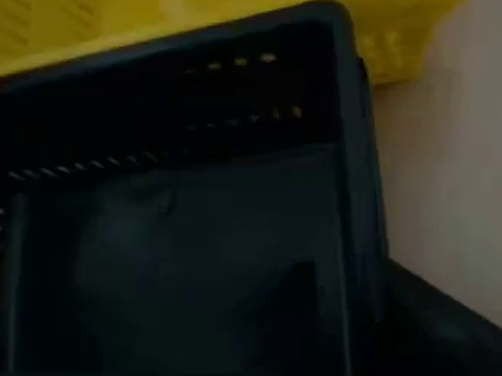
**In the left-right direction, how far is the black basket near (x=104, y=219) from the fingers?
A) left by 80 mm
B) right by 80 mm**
A) left by 80 mm

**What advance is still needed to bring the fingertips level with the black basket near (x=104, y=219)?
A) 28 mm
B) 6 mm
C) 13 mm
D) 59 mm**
D) 59 mm

